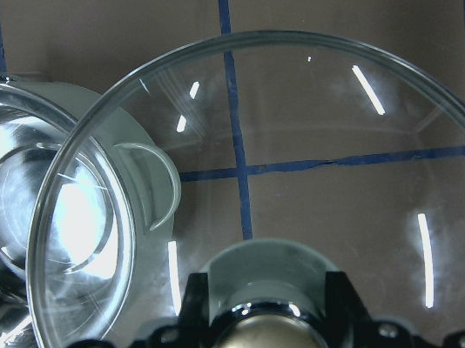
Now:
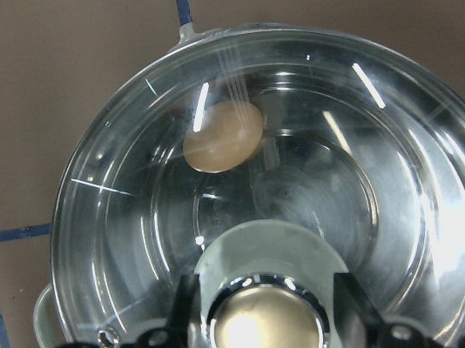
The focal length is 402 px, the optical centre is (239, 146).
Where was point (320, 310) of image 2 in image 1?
moved
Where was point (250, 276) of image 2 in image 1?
moved
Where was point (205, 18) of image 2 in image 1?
[14, 52]
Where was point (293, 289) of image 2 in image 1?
moved
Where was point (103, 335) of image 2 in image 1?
out of view
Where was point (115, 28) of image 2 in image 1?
out of view
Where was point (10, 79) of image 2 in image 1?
out of view
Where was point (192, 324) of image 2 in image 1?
on the gripper
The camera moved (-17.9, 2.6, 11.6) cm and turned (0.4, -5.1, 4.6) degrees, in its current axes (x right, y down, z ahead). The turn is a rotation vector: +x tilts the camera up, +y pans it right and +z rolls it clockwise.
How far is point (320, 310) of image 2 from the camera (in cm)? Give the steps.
In image 1: it moved, so can't triangulate
Depth by eye ≈ 14.5 cm
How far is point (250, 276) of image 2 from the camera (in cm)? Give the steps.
In image 1: it moved, so can't triangulate
Depth by eye ≈ 14.8 cm
